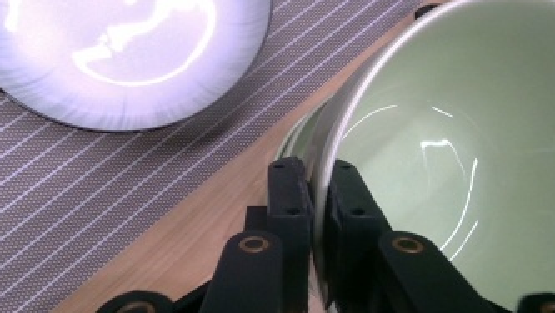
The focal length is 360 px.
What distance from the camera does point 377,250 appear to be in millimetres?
72

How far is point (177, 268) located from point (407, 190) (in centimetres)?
14.9

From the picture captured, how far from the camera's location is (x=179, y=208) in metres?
0.234

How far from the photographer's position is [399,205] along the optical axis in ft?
0.637

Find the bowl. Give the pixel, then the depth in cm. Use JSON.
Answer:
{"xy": [460, 152], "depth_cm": 19.4}

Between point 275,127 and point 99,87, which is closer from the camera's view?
point 99,87

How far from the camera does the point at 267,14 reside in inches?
9.00

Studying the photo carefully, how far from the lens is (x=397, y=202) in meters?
0.194

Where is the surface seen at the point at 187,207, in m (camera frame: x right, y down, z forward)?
(-0.059, 0.033, 0.235)

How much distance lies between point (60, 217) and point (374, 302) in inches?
8.11

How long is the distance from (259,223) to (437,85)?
13.3 centimetres

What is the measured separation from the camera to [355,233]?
78mm

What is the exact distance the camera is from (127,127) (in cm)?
20.3

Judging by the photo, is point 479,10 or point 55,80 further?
point 55,80

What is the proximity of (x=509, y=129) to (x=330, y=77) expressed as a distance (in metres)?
0.126

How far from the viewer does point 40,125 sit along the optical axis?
218mm

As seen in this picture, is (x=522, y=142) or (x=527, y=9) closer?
(x=527, y=9)

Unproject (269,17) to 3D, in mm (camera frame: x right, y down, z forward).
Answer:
(-5, -87, 228)
